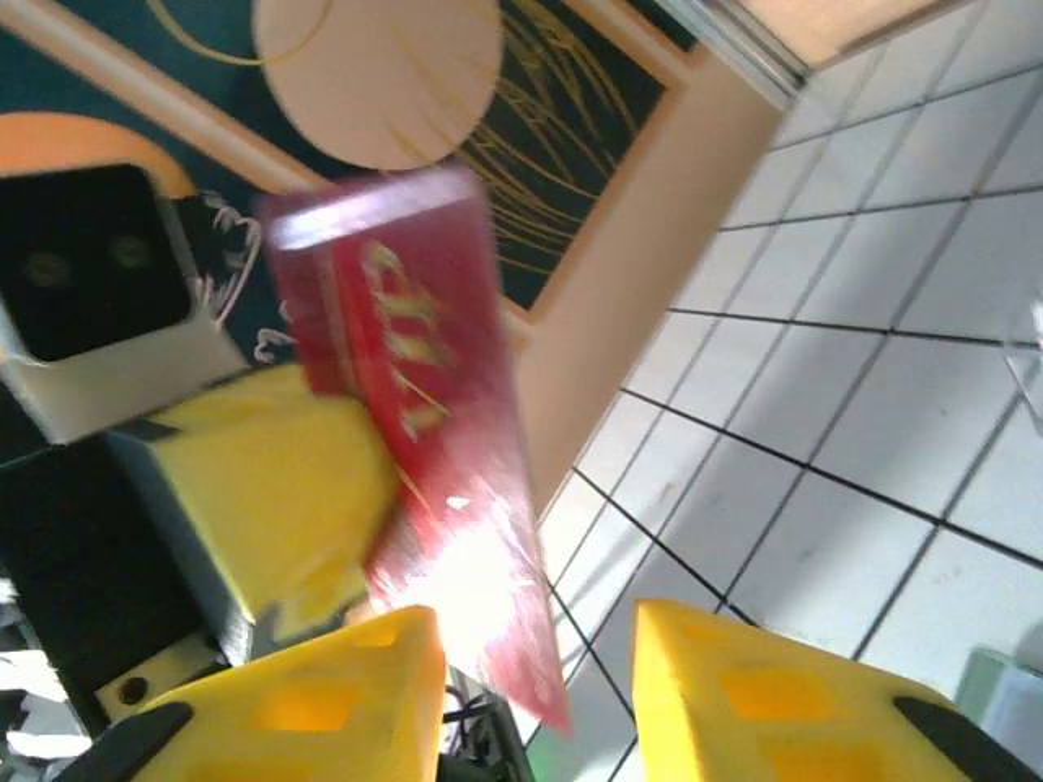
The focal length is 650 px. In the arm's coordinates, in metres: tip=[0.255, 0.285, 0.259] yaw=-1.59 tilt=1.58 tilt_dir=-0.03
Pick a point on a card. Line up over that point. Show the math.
Card: at (416, 408)
Where the gripper would land: (535, 635)
Gap right in the picture ≈ 0.013 m, after correcting for the viewing angle (in raw pixels, the point is left of the landing spot)
Gap up in the picture ≈ 0.016 m
Picture right, in the arm's axes = (cos(yaw), sin(yaw)) = (cos(-1.59), sin(-1.59)) = (-0.019, -1.000)
Picture up, in the arm's axes = (-sin(yaw), cos(yaw)) = (1.000, -0.019)
Move = gap right * picture right + gap up * picture up = 0.013 * (-0.019, -1.000) + 0.016 * (1.000, -0.019) = (0.016, -0.013) m
Goal = tip + move = (0.255, 0.285) + (0.016, -0.013) = (0.271, 0.272) m
Distance to move = sqrt(0.016^2 + (-0.013)^2) = 0.021 m
Lined up to begin with (within 0.02 m)? 0.021 >= 0.02, so no
